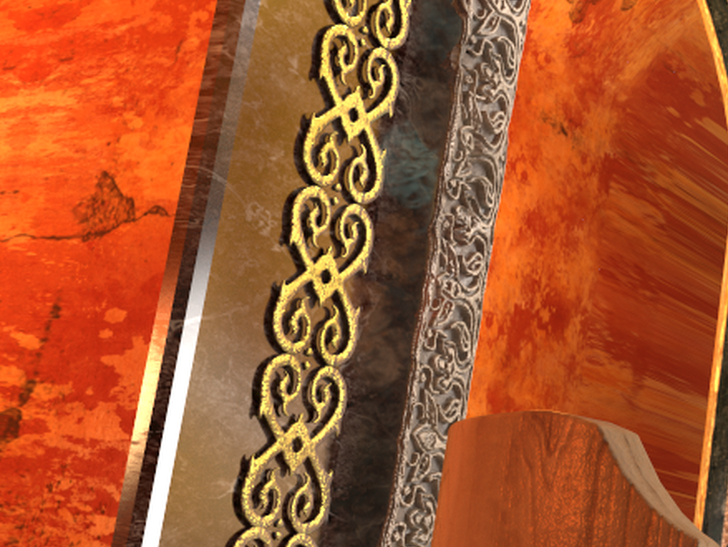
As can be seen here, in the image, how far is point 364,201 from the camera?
299 cm

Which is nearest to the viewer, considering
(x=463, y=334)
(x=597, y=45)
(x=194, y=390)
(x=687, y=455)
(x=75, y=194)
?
(x=194, y=390)

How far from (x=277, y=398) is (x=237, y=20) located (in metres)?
0.73

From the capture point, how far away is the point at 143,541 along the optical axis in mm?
2567

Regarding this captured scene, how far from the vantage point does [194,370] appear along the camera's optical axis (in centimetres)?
265

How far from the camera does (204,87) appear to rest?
108 inches

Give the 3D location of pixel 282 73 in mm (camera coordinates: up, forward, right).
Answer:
(389, 2836, -157)

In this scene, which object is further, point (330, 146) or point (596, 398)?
point (596, 398)

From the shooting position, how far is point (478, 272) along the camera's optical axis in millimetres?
3135

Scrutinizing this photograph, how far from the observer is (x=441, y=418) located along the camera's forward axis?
3043 millimetres

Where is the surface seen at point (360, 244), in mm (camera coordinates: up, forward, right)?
(60, 3005, -2)

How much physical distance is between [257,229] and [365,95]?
43cm

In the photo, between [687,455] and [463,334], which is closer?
[463,334]

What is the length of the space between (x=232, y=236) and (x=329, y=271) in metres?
0.26

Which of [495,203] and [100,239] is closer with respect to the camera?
[100,239]

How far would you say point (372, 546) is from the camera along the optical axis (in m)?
3.02

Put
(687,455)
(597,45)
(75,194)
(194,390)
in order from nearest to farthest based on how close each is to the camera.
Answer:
(194,390)
(75,194)
(597,45)
(687,455)

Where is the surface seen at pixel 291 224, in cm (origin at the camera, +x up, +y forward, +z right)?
(9, 283, -14)

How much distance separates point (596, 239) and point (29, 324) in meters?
7.25

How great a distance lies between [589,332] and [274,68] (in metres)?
7.14

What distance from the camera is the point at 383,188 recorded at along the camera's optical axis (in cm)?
306

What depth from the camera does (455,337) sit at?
10.2 feet

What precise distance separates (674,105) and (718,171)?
105 centimetres
